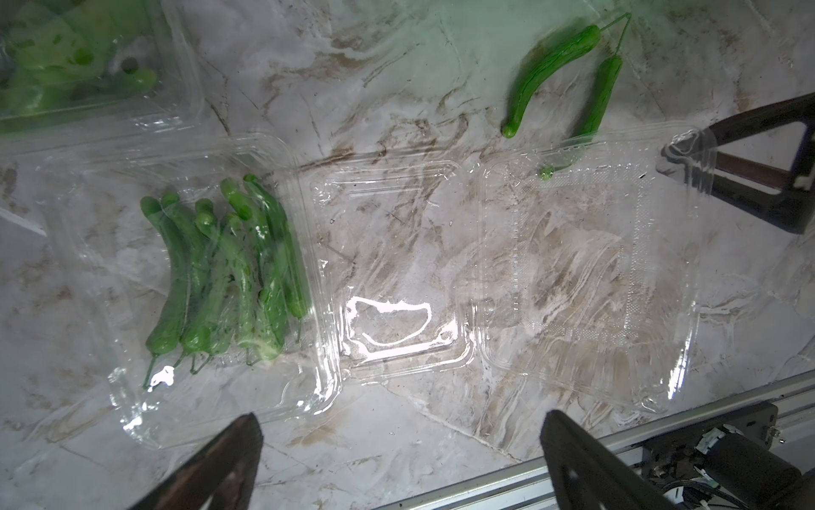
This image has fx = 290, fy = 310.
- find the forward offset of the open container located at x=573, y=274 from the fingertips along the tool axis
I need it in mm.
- Around 190 mm forward.
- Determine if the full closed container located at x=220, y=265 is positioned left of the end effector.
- yes
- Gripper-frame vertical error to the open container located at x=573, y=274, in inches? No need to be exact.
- Go 2 in down.
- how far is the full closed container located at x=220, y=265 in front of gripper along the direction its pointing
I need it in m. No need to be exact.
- 0.11 m or so.
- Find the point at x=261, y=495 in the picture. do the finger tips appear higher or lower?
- In the picture, the finger tips appear higher than the point at x=261, y=495.
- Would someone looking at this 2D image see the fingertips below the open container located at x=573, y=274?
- Yes.
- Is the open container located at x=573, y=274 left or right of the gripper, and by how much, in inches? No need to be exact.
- Estimate: 7 in to the right.
